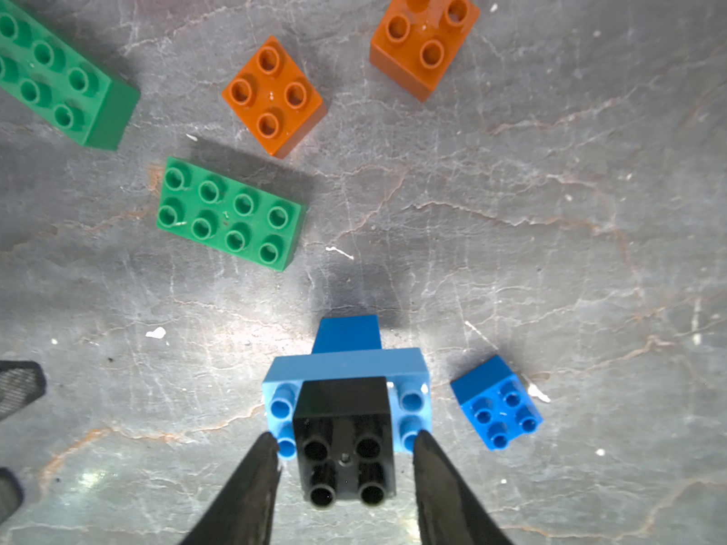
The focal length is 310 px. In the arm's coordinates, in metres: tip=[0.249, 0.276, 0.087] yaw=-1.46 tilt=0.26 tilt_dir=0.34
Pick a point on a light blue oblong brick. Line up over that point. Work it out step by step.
Light blue oblong brick: at (345, 368)
Going straight down, the gripper lands at: (347, 445)
Offset right in the picture ≈ -0.003 m
Offset up in the picture ≈ 0.010 m
Picture right, in the arm's axes = (cos(yaw), sin(yaw)) = (cos(-1.46), sin(-1.46)) = (0.111, -0.994)
Picture up, in the arm's axes = (-sin(yaw), cos(yaw)) = (0.994, 0.111)
Move = offset right × picture right + offset up × picture up = -0.003 × (0.111, -0.994) + 0.010 × (0.994, 0.111) = (0.010, 0.004) m
Target = tip + move = (0.249, 0.276) + (0.010, 0.004) = (0.259, 0.280) m
Distance to move = √(0.010² + 0.004²) = 0.011 m
Lined up before moving (within 0.02 m)? 0.011 < 0.02, so yes
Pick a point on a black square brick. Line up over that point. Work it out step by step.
Black square brick: at (345, 472)
Going straight down, the gripper lands at: (347, 445)
Offset right in the picture ≈ 0.000 m
Offset up in the picture ≈ -0.010 m
Picture right, in the arm's axes = (cos(yaw), sin(yaw)) = (cos(-1.46), sin(-1.46)) = (0.111, -0.994)
Picture up, in the arm's axes = (-sin(yaw), cos(yaw)) = (0.994, 0.111)
Move = offset right × picture right + offset up × picture up = 0.000 × (0.111, -0.994) + (-0.010) × (0.994, 0.111) = (-0.010, -0.001) m
Target = tip + move = (0.249, 0.276) + (-0.010, -0.001) = (0.239, 0.275) m
Distance to move = √((-0.010)² + (-0.001)²) = 0.010 m
Lined up before moving (within 0.02 m)? 0.010 < 0.02, so yes
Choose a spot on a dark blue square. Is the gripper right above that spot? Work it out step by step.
Dark blue square: at (497, 408)
Going straight down, the gripper lands at: (347, 445)
Offset right in the picture ≈ 0.074 m
Offset up in the picture ≈ -0.026 m (measured in the arm's xy plane; from this camera angle, the point appears above the landing spot)
Picture right, in the arm's axes = (cos(yaw), sin(yaw)) = (cos(-1.46), sin(-1.46)) = (0.111, -0.994)
Picture up, in the arm's axes = (-sin(yaw), cos(yaw)) = (0.994, 0.111)
Move = offset right × picture right + offset up × picture up = 0.074 × (0.111, -0.994) + (-0.026) × (0.994, 0.111) = (-0.018, -0.076) m
Target = tip + move = (0.249, 0.276) + (-0.018, -0.076) = (0.231, 0.200) m
Distance to move = √((-0.018)² + (-0.076)²) = 0.078 m
Lined up (within 0.02 m)? 0.078 ≥ 0.02, so no
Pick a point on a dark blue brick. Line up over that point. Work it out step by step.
Dark blue brick: at (345, 332)
Going straight down, the gripper lands at: (347, 445)
Offset right in the picture ≈ -0.005 m
Offset up in the picture ≈ 0.011 m
Picture right, in the arm's axes = (cos(yaw), sin(yaw)) = (cos(-1.46), sin(-1.46)) = (0.111, -0.994)
Picture up, in the arm's axes = (-sin(yaw), cos(yaw)) = (0.994, 0.111)
Move = offset right × picture right + offset up × picture up = -0.005 × (0.111, -0.994) + 0.011 × (0.994, 0.111) = (0.010, 0.006) m
Target = tip + move = (0.249, 0.276) + (0.010, 0.006) = (0.259, 0.282) m
Distance to move = √(0.010² + 0.006²) = 0.012 m
Lined up before moving (within 0.02 m)? 0.012 < 0.02, so yes
